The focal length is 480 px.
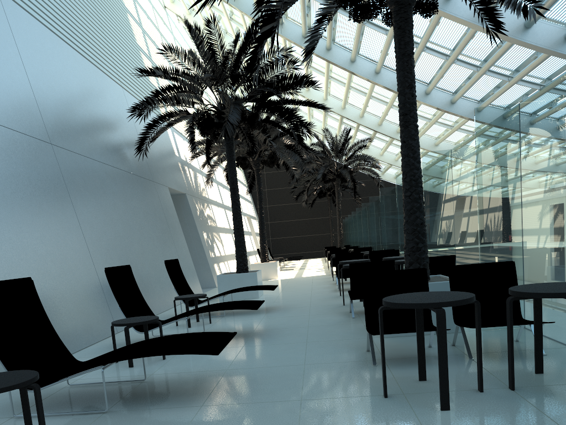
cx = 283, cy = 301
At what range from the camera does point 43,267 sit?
6635 mm

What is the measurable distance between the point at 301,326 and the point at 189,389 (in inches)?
124

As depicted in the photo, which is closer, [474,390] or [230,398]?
[474,390]

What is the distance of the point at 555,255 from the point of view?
4990mm

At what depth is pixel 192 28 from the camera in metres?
10.4

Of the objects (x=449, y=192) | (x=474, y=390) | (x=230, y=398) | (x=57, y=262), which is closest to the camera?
(x=474, y=390)

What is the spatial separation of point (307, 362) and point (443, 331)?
2.03m

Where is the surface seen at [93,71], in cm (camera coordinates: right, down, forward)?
(-427, -519, 1086)

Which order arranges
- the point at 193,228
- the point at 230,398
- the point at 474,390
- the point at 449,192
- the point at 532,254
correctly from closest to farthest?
the point at 474,390 → the point at 230,398 → the point at 532,254 → the point at 449,192 → the point at 193,228

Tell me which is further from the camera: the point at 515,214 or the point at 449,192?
the point at 449,192

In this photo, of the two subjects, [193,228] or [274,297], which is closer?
[274,297]

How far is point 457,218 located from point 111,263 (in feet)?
20.4

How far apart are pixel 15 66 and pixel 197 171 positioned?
38.2 ft

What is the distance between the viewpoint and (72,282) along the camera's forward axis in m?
7.25

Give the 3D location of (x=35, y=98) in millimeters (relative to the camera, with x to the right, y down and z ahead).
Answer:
(-4019, -3295, 7812)

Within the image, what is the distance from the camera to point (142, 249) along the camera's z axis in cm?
1058

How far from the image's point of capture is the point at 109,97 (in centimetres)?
1142

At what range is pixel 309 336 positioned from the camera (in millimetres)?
6544

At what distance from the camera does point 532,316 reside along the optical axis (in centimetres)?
564

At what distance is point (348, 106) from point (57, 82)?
1684 centimetres

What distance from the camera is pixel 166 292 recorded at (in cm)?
1122

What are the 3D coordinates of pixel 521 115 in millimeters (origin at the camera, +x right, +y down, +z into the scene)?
(2741, -2139, 5538)

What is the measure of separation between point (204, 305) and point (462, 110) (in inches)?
476
